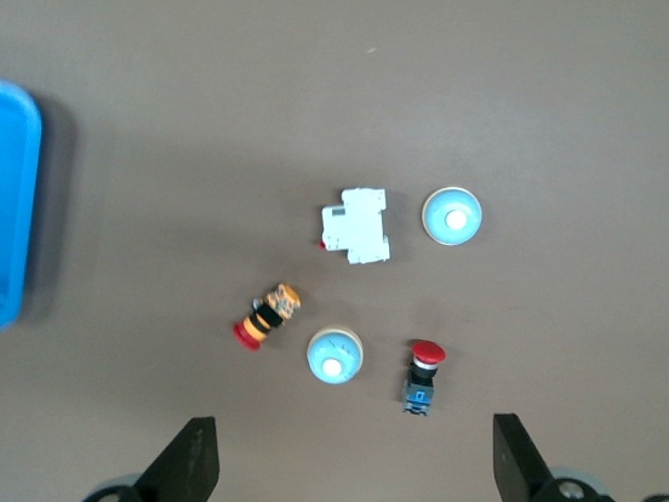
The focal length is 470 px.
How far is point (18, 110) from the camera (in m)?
0.491
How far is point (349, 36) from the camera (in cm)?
48.2
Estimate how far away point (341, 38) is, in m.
0.482
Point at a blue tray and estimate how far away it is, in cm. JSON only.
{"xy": [17, 118], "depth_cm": 49.2}
